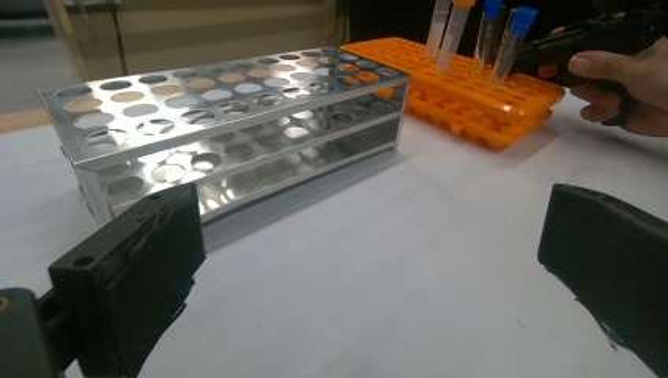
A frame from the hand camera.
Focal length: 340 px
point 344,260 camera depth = 213 mm
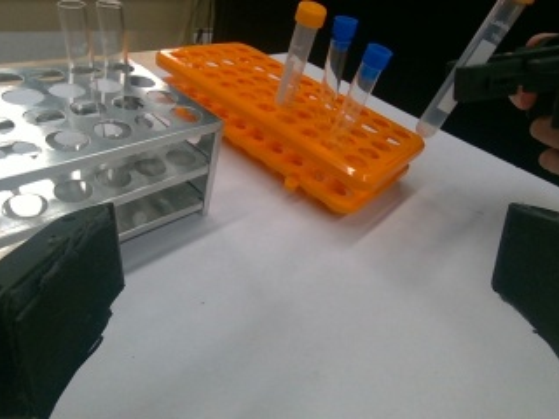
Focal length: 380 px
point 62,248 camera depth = 67 mm
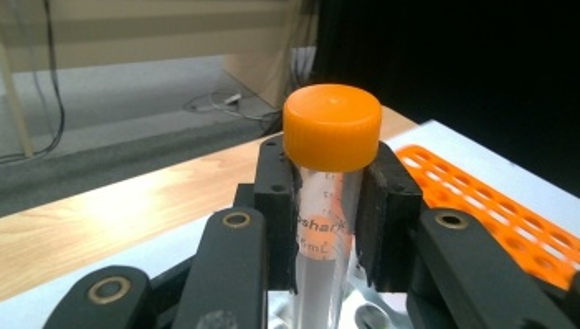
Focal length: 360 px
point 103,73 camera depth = 1993 mm
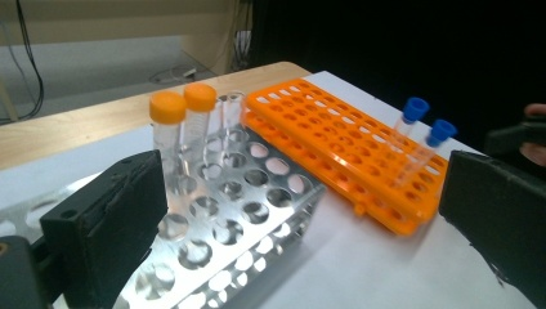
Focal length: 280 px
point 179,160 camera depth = 204 mm
